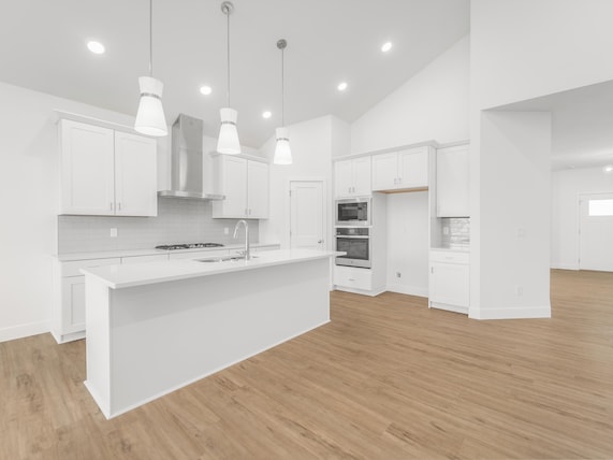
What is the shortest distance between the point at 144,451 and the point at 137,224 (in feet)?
11.1

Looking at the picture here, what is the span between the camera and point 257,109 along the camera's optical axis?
5.08 meters

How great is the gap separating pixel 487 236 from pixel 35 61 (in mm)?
5856

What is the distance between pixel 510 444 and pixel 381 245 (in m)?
3.76

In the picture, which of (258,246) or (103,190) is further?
(258,246)

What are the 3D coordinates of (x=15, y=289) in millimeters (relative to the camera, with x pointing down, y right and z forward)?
(704, -3432, 3402)

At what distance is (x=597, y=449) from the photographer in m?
1.63

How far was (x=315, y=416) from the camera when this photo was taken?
195cm

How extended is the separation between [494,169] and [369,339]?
2.84m

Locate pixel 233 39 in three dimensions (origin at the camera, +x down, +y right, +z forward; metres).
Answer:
(-2.41, -0.92, 3.63)

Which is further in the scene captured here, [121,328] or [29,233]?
[29,233]

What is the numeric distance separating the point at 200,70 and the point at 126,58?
0.87 metres

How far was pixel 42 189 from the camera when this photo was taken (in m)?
3.56

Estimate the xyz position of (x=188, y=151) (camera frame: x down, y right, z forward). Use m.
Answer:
(-1.25, -1.87, 4.56)

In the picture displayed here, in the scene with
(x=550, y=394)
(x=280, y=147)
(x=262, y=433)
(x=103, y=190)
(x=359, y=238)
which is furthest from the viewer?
(x=359, y=238)

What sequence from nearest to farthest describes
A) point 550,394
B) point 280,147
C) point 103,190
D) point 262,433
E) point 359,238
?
point 262,433 < point 550,394 < point 280,147 < point 103,190 < point 359,238

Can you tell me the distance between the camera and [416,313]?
4.19 m

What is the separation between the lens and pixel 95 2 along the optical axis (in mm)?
2857

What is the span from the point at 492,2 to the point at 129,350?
5456mm

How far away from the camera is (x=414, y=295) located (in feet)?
17.0

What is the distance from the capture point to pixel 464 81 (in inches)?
182

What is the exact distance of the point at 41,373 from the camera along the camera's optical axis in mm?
2571

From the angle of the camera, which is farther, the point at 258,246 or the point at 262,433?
the point at 258,246
